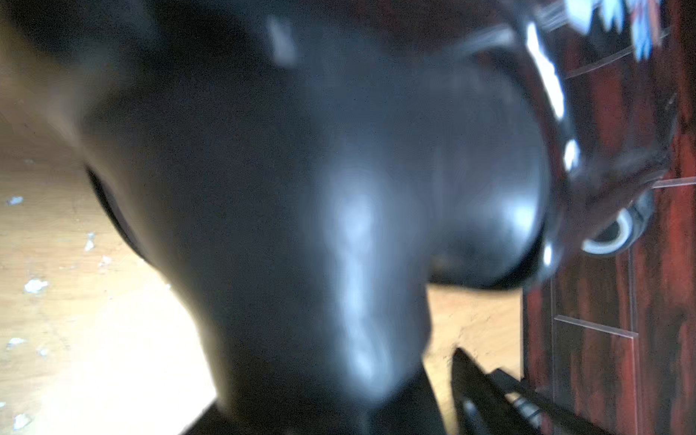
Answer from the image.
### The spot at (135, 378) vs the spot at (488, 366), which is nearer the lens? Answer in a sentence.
Comparing how far the spot at (135, 378) and the spot at (488, 366) are from the camera, the nearer is the spot at (135, 378).

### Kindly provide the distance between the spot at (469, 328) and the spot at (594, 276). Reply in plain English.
Straight-line distance, the spot at (469, 328) to the spot at (594, 276): 25.2 cm.

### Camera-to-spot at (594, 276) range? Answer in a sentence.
The range from the camera to the spot at (594, 276) is 45.1 cm.

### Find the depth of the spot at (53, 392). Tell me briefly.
The spot at (53, 392) sits 16.9 cm from the camera.

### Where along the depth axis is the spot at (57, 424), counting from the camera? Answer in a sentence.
Measured from the camera, the spot at (57, 424) is 16.9 cm away.

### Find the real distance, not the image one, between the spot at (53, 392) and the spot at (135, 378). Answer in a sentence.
The direct distance between the spot at (53, 392) and the spot at (135, 378) works out to 4.2 cm.

